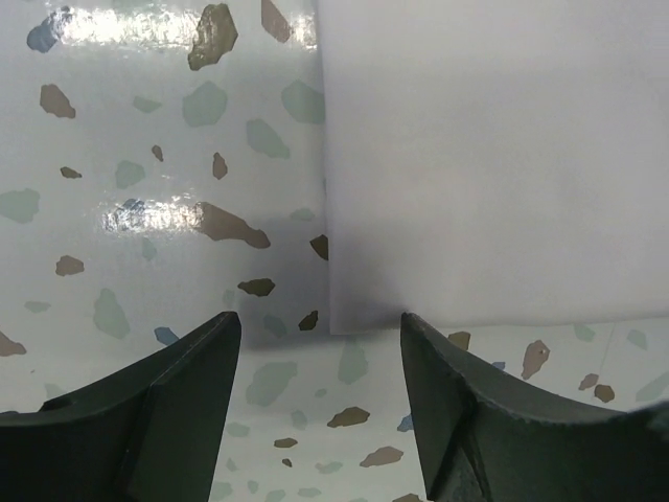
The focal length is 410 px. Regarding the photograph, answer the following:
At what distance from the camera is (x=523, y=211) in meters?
0.154

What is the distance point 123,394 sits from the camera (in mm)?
76

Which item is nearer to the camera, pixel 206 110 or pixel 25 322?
pixel 206 110

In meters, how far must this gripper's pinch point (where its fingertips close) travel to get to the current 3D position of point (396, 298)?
0.034

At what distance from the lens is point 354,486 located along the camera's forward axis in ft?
0.655

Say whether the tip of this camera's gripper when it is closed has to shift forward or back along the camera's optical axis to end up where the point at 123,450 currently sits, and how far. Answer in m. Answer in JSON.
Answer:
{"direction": "back", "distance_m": 0.081}

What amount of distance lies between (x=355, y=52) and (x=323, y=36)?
0.44 inches

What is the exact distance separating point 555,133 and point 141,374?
0.489 feet

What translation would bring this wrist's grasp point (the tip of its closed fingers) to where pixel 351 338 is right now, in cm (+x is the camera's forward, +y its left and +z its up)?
(1.9, -1.2, -1.0)

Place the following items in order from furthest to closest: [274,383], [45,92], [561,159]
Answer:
[274,383], [561,159], [45,92]

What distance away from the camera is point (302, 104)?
13.2cm

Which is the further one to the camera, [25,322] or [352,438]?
[352,438]

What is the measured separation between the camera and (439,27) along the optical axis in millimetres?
128

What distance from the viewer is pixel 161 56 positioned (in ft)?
0.403

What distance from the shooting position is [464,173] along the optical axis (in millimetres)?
146

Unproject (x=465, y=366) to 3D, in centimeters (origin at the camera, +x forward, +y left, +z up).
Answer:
(9.2, -2.8, -2.5)

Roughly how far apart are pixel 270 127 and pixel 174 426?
0.092 metres

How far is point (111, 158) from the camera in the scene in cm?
13.2

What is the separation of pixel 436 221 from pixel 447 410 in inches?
3.17

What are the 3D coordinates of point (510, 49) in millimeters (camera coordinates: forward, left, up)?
(132, -55, 67)

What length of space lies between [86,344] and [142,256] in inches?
1.77

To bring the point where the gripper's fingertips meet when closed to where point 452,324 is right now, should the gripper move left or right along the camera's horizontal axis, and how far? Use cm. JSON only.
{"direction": "right", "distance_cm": 5.4}

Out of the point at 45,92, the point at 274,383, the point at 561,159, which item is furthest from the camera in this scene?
the point at 274,383

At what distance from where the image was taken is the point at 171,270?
0.148 m

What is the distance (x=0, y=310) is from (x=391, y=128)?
0.155 metres

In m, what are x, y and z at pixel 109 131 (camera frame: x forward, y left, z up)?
(0.129, 0.074, 0.039)

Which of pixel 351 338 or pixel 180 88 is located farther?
pixel 351 338
